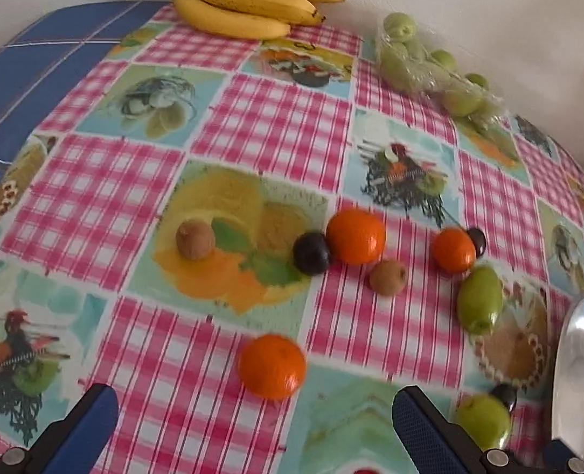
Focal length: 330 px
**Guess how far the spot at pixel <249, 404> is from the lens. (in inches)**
6.7 inches

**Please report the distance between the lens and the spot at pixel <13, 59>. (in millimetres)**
304 millimetres

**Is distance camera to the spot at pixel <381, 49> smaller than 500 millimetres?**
yes

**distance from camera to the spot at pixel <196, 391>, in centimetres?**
16.6 centimetres

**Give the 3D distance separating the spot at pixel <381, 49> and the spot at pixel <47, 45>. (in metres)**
0.448 metres

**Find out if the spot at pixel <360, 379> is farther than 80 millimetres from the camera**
yes

